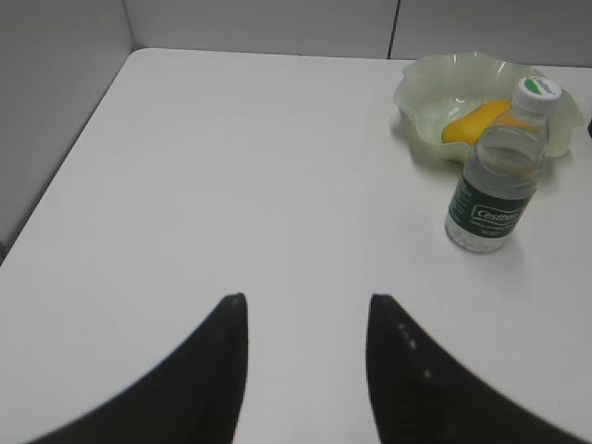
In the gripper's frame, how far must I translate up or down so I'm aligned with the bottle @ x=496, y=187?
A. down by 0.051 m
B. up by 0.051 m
A. down by 0.051 m
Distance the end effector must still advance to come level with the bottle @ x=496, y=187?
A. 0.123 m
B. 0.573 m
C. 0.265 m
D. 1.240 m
C. 0.265 m
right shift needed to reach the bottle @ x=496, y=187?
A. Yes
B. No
A. Yes
